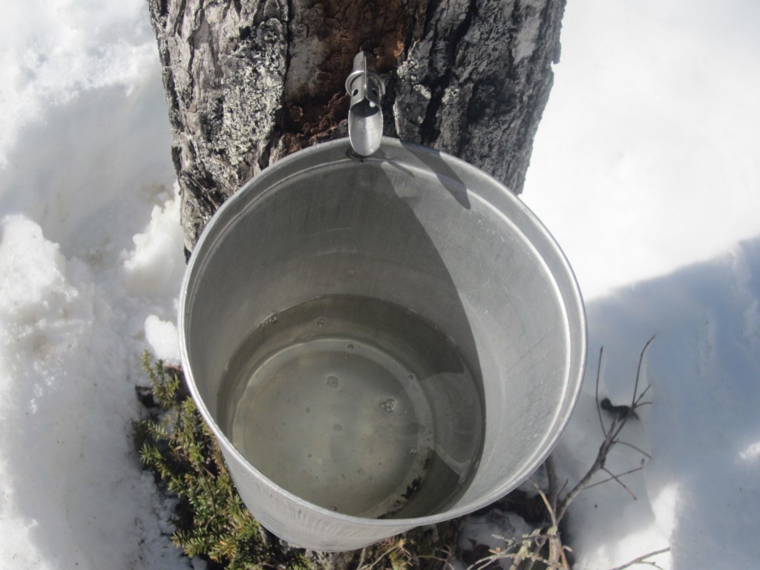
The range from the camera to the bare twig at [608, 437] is 76.2 cm.
